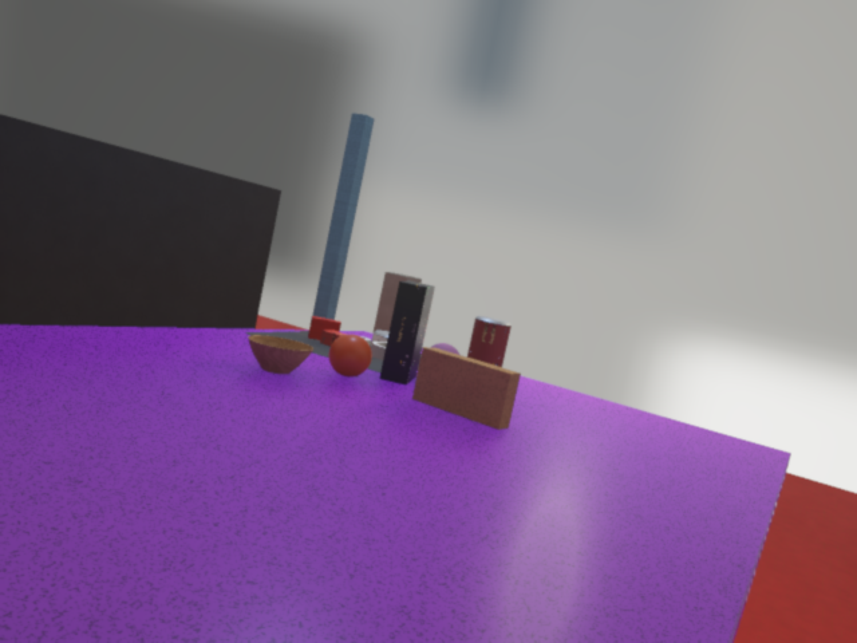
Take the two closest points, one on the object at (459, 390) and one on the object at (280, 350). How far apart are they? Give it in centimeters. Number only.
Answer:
15
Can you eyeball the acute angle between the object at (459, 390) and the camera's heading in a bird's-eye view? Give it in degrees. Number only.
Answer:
56
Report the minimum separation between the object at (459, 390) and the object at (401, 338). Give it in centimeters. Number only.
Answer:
8
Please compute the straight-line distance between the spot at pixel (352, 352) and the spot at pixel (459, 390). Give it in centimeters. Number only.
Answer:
18
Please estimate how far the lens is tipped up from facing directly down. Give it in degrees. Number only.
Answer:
85
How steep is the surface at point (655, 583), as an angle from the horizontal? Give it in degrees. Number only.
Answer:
0
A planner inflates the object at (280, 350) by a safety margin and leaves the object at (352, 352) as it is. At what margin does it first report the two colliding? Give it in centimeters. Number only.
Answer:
4
